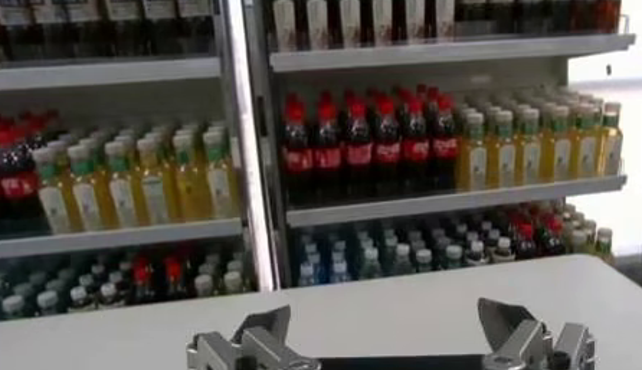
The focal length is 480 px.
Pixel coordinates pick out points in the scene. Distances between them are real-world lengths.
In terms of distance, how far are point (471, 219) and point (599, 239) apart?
34.8cm

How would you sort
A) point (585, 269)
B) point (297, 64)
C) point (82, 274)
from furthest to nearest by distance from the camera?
point (82, 274)
point (297, 64)
point (585, 269)

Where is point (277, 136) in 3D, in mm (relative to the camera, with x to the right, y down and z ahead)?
(-96, -110, 1116)

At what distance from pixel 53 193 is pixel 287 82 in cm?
63.4

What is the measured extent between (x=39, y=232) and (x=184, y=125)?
39.8cm

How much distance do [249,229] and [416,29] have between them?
0.59m

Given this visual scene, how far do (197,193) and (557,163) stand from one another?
87.7 centimetres

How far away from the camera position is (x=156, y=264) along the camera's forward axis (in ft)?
4.11

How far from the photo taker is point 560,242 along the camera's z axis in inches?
45.62

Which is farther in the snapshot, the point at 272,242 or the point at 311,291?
the point at 272,242

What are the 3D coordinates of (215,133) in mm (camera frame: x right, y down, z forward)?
(-235, -115, 1120)

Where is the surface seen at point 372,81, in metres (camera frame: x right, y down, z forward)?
(0.152, -0.300, 1.400)

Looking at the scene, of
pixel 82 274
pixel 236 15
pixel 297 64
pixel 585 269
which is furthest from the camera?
pixel 82 274

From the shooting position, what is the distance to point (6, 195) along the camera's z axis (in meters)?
1.11

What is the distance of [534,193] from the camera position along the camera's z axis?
1133 mm

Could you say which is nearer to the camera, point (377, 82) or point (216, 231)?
point (216, 231)

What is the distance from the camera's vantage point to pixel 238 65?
935mm

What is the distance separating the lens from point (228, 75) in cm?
94.1

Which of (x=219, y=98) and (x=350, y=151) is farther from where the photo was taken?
(x=219, y=98)

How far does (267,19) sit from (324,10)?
127 millimetres

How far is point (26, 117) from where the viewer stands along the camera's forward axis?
130.4cm

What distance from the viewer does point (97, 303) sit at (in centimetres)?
117.2

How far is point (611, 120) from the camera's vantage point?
44.65 inches
